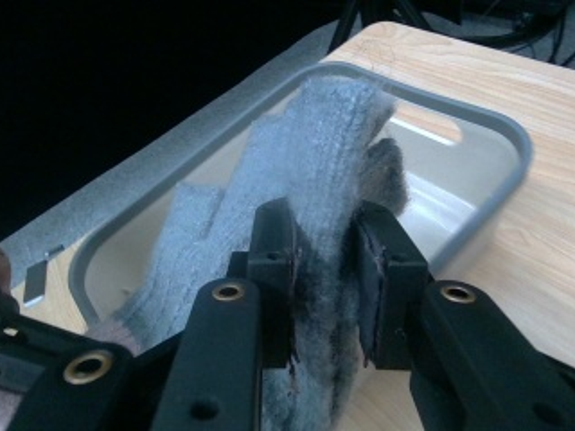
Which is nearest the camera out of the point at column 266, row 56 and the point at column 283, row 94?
The point at column 283, row 94
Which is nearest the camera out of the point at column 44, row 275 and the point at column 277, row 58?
The point at column 44, row 275
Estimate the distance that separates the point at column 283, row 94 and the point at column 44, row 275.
Approximately 298mm
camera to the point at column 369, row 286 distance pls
Approximately 82mm
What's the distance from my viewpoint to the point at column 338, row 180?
Approximately 96mm
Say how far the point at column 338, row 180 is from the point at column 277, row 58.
Approximately 1656mm
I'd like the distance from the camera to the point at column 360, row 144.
Approximately 100mm
